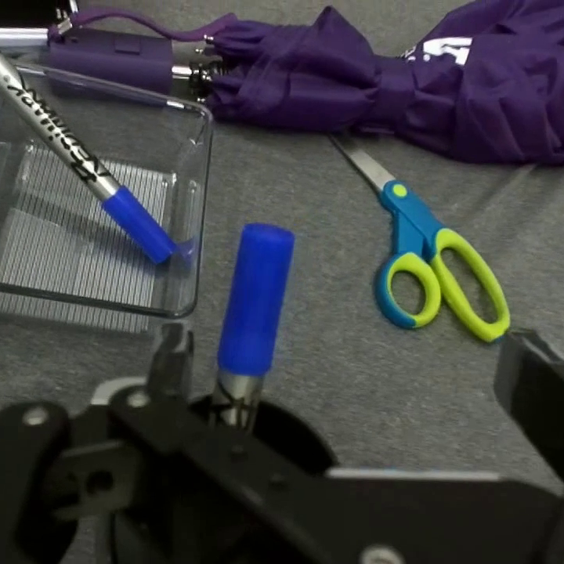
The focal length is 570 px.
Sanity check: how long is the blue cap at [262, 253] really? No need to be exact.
about 0.04 m
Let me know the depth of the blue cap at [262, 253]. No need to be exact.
about 0.16 m
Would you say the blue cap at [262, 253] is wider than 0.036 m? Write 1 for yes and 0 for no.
0
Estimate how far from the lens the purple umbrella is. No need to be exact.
about 0.39 m
